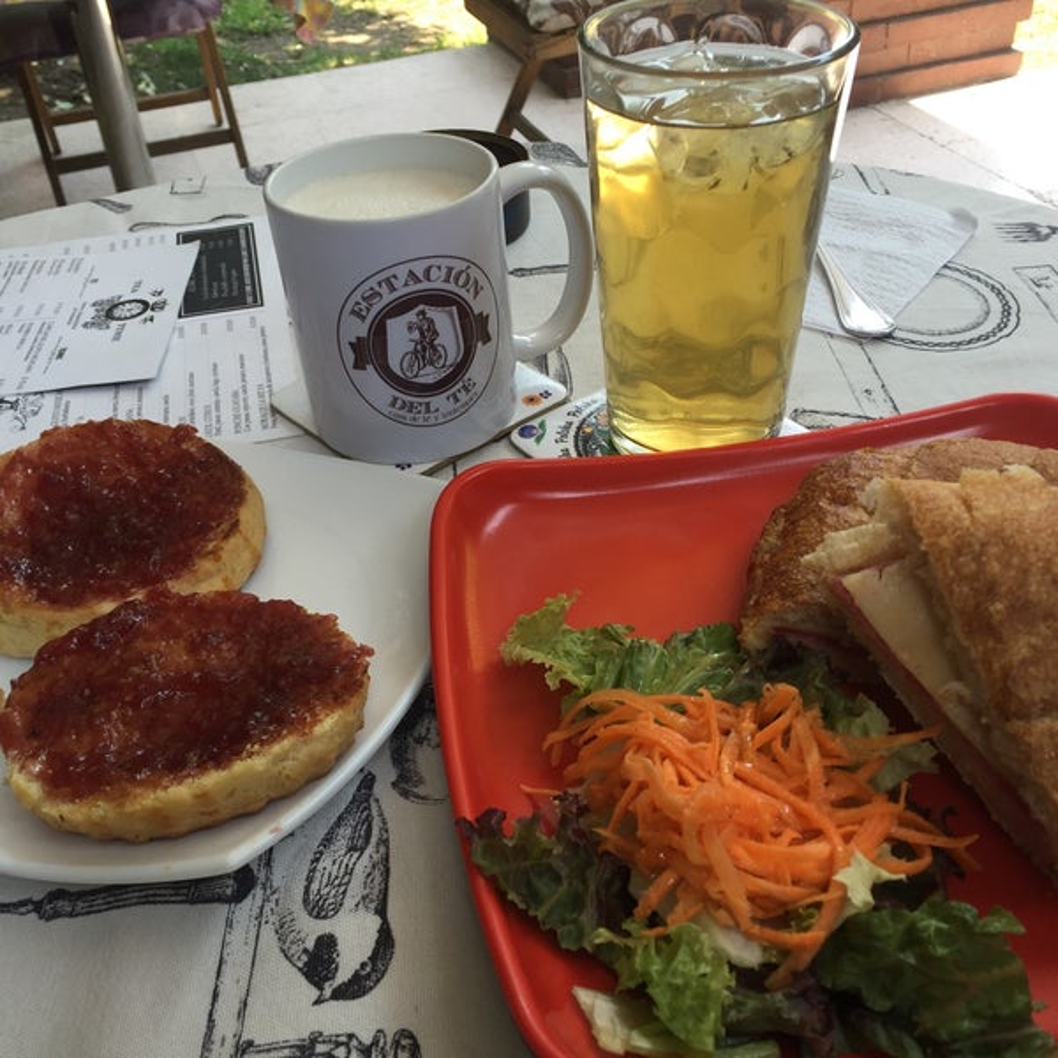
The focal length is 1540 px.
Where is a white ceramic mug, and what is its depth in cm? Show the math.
Location: (413, 288)
Edge pixels: (399, 136), (427, 461)
Span in the image = √((427 − 399)² + (461 − 136)²) = 326 px
Real span ≈ 9.8 cm
Distance from the camera = focal length × real span / span in the image = 1540 × 9.8 / 326 = 46.3 cm
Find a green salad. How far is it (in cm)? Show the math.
Location: (715, 961)
Edge pixels: (503, 655), (1032, 1057)
Span in the image = √((1032 − 503)² + (1057 − 655)²) = 664 px
Real span ≈ 14.7 cm
Distance from the camera = focal length × real span / span in the image = 1540 × 14.7 / 664 = 34.1 cm
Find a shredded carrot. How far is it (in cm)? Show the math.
Location: (743, 808)
Edge pixels: (545, 741), (968, 864)
Span in the image = √((968 − 545)² + (864 − 741)²) = 441 px
Real span ≈ 10.4 cm
Distance from the camera = focal length × real span / span in the image = 1540 × 10.4 / 441 = 36.3 cm
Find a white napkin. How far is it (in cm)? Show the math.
Location: (884, 251)
Edge pixels: (808, 290), (965, 210)
Span in the image = √((965 − 808)² + (290 − 210)²) = 176 px
Real span ≈ 6.9 cm
Distance from the camera = focal length × real span / span in the image = 1540 × 6.9 / 176 = 60.4 cm
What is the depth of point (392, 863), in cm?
38.0
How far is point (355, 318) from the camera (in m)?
0.45
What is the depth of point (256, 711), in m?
0.38
